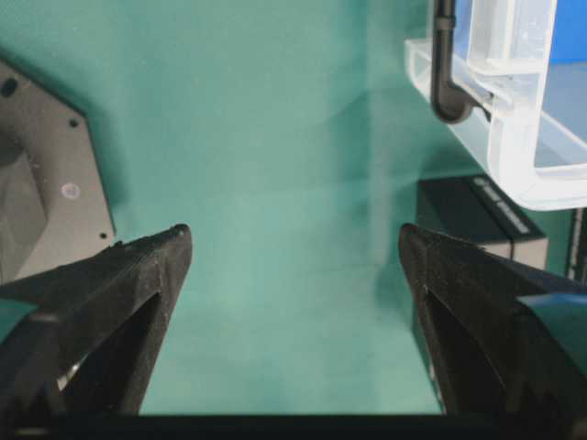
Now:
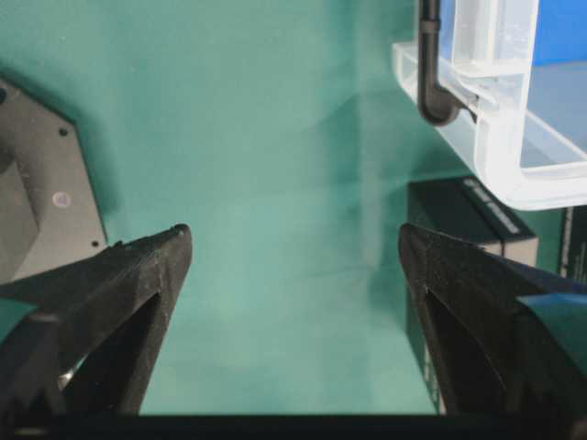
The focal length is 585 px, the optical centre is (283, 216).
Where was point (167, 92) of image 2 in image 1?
[178, 85]
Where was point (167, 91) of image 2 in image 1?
[178, 84]
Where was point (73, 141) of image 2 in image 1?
[84, 133]
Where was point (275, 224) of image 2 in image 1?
[283, 219]
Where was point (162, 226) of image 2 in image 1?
[170, 220]
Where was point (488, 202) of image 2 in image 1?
[498, 201]
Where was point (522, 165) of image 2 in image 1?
[536, 165]
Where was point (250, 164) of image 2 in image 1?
[260, 159]
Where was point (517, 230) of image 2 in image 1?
[527, 230]
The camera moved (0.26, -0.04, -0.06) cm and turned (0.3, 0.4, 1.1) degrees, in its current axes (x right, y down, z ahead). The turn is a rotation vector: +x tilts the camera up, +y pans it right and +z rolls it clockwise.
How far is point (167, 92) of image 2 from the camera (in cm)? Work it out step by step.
Match in image 1: (178, 85)
Lens distortion: small
With the camera's turn undone = (178, 85) rotated by (-0.3, -0.4, -1.1) degrees = (171, 90)
Parallax in x = 171 - 167 = 4 px, too small to triangulate
Depth by eye ≈ 35.4 cm
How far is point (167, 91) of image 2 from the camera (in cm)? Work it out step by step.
Match in image 1: (178, 84)
Lens distortion: small
With the camera's turn undone = (178, 84) rotated by (-0.3, -0.4, -1.1) degrees = (171, 89)
Parallax in x = 171 - 167 = 4 px, too small to triangulate
Depth by eye ≈ 35.4 cm
